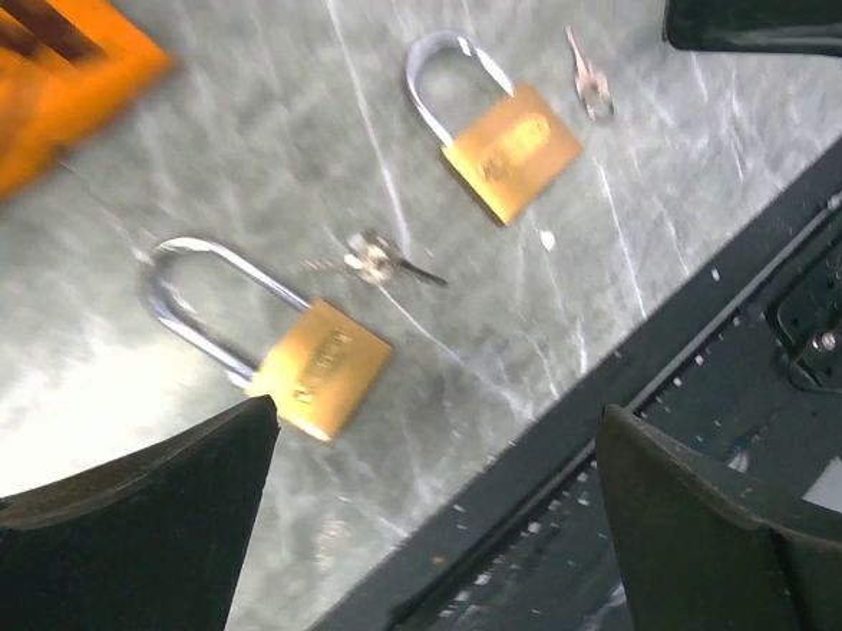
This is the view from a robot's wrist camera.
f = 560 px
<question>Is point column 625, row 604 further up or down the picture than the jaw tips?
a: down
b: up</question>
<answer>a: down</answer>
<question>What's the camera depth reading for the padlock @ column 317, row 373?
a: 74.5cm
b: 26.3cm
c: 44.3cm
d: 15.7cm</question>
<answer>b: 26.3cm</answer>
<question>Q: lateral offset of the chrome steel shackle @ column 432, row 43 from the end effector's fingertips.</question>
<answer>1.1cm to the left</answer>
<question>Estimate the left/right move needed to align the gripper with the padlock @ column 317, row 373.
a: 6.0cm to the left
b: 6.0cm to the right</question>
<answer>a: 6.0cm to the left</answer>
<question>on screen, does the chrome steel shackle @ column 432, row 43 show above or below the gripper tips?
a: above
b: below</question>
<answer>a: above</answer>
